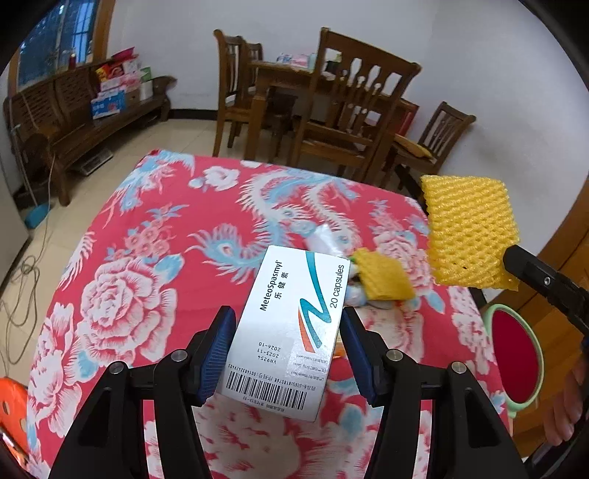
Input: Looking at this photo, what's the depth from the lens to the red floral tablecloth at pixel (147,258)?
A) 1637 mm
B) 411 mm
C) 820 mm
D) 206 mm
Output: D
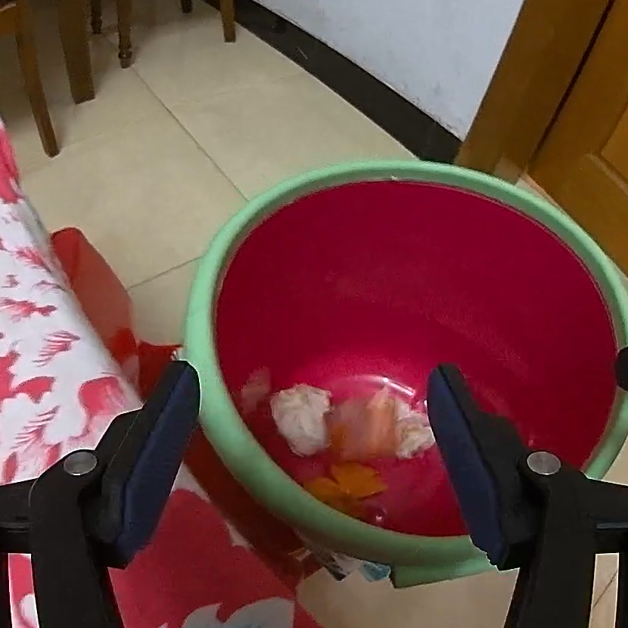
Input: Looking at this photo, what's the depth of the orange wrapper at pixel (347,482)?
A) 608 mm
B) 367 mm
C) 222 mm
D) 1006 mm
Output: B
